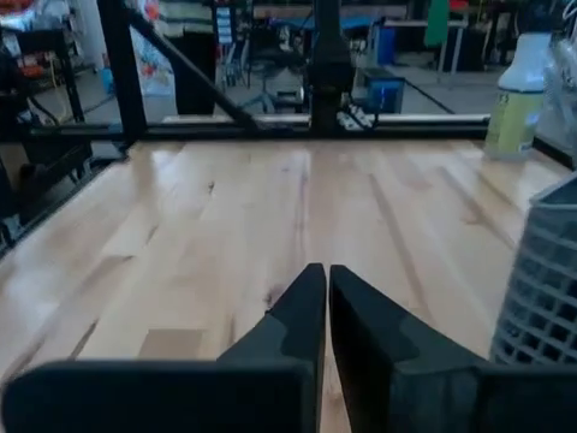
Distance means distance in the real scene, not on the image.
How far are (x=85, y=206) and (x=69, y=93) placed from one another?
254.3 centimetres

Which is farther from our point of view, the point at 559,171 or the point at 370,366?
the point at 559,171

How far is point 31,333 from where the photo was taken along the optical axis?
12.05 inches

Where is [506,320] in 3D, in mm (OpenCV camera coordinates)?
(135, 64, 239)

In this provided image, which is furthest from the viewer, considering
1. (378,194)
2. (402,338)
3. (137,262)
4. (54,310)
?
(378,194)

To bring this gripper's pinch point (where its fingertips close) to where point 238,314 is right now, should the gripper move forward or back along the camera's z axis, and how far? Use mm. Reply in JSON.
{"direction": "forward", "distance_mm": 215}

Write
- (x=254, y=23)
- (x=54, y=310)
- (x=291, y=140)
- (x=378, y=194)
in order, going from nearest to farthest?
(x=54, y=310) → (x=378, y=194) → (x=291, y=140) → (x=254, y=23)

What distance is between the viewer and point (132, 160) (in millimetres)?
643

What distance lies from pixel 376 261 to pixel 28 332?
0.306 m

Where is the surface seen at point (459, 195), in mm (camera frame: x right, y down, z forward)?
(227, -28, 515)

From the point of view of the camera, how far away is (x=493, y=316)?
31.7 centimetres

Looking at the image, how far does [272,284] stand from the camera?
35.7cm

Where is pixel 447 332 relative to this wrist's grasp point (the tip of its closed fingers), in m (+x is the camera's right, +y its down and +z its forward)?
(0.112, 0.072, 0.193)

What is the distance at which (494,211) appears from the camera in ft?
1.565

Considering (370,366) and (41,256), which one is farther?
(41,256)

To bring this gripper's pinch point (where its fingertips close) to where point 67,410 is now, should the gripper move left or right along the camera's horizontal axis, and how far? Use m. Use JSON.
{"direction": "left", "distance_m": 0.031}

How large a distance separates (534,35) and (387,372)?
0.658 meters

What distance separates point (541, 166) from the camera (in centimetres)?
60.3

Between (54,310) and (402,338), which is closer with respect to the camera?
(402,338)

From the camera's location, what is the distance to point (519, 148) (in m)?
0.605

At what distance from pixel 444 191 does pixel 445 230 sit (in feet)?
0.353

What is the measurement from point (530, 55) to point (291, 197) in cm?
40.5

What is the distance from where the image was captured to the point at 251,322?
31.5 cm

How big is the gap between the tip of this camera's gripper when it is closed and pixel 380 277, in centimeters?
26.8

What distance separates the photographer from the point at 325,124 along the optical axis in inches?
28.55

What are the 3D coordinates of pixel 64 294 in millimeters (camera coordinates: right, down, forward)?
(-200, 69, 348)

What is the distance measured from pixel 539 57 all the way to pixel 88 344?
0.658 meters
